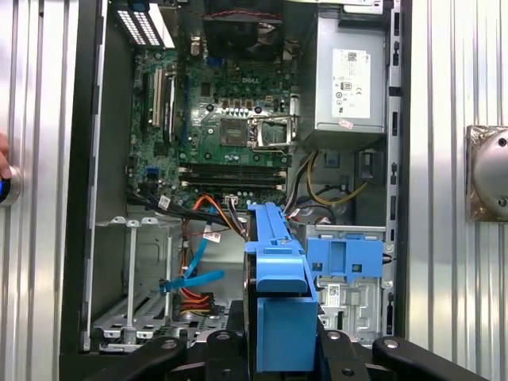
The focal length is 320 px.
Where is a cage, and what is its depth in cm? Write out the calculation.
Location: (349, 274)
Edge pixels: (344, 238), (344, 277)
Apparent size = 277 − 238 = 39 px
Physical size ≈ 4.1 cm
Depth = focal length × physical size / apparent size = 320 × 4.1 / 39 = 33.6 cm
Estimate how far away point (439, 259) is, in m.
0.513
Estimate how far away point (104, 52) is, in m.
0.336
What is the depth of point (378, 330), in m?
0.339
